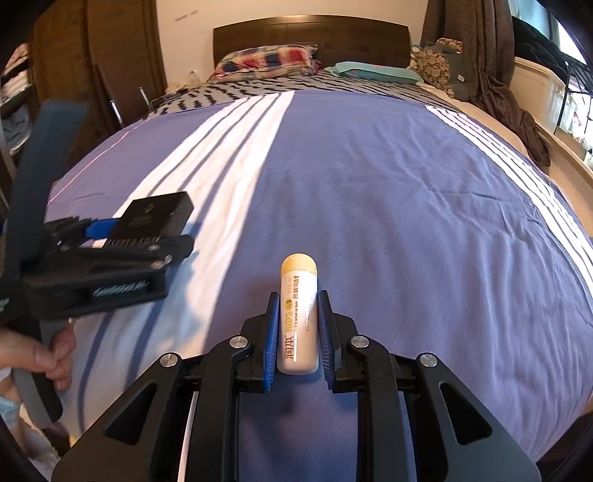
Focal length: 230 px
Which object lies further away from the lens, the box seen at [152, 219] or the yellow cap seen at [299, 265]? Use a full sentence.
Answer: Of the box seen at [152, 219] and the yellow cap seen at [299, 265], the one with the larger depth is the box.
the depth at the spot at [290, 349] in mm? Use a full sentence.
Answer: Relative to the camera, the spot at [290, 349] sits at a depth of 97 mm.
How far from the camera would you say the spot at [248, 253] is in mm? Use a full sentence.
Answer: Along the camera's viewing axis, the spot at [248, 253] is 169 mm out.
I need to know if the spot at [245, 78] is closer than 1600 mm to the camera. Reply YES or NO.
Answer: YES.
